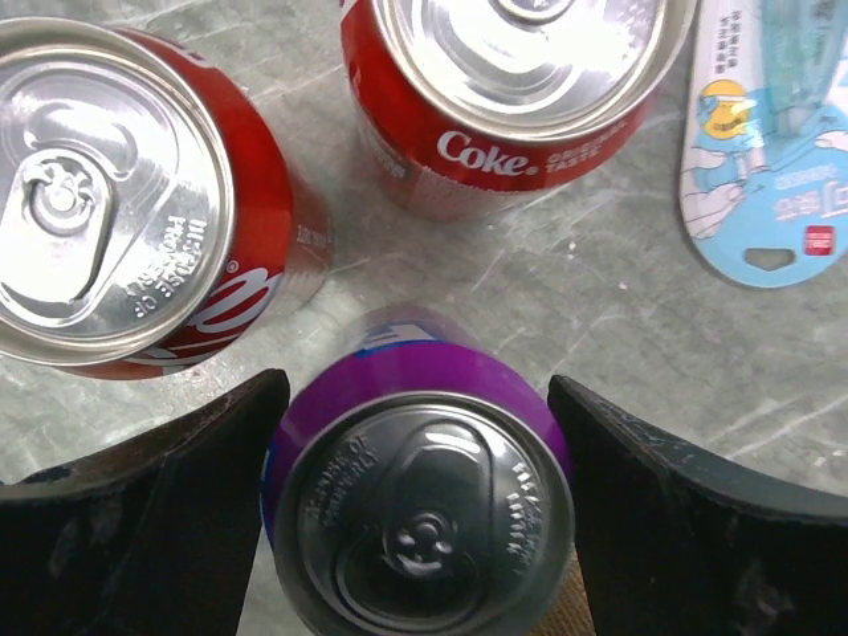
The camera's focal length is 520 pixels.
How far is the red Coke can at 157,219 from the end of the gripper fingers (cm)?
Approximately 8.7 cm

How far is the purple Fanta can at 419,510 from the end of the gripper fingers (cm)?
Approximately 6.1 cm

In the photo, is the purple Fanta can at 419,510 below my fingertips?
Yes

